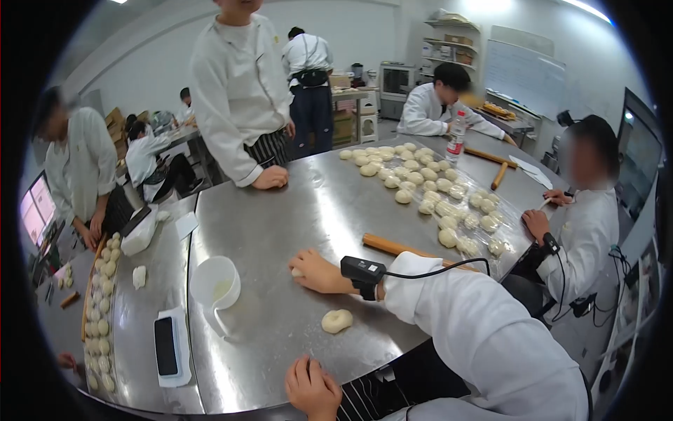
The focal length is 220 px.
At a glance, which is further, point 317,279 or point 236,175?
point 236,175

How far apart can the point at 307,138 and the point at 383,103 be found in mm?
2023

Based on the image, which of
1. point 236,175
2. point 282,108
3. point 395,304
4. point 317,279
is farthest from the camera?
point 282,108

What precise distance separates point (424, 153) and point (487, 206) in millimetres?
360

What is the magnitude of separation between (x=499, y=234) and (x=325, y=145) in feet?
5.633

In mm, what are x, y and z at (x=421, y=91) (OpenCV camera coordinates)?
(434, -696, 1029)

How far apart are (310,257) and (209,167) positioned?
2.107m

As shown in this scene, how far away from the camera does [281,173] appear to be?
0.690m

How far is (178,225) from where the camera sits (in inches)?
22.59

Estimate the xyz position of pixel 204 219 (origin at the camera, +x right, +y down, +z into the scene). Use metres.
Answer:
(-0.465, 0.020, 0.599)

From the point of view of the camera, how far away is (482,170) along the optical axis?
99.8 centimetres

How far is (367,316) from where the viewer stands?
382mm

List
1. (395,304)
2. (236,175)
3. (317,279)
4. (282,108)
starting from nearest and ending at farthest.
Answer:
(395,304), (317,279), (236,175), (282,108)

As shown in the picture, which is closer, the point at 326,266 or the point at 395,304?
the point at 395,304

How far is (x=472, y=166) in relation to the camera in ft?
3.363

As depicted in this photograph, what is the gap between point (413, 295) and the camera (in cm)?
28.9

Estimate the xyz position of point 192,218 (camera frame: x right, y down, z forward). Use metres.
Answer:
(-0.527, 0.018, 0.604)

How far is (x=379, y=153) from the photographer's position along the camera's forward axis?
846 mm

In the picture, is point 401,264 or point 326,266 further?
point 326,266

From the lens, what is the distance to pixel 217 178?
184.5 cm

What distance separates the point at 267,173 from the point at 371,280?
1.743 feet

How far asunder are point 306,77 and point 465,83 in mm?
1145

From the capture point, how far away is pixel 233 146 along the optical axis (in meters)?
0.592
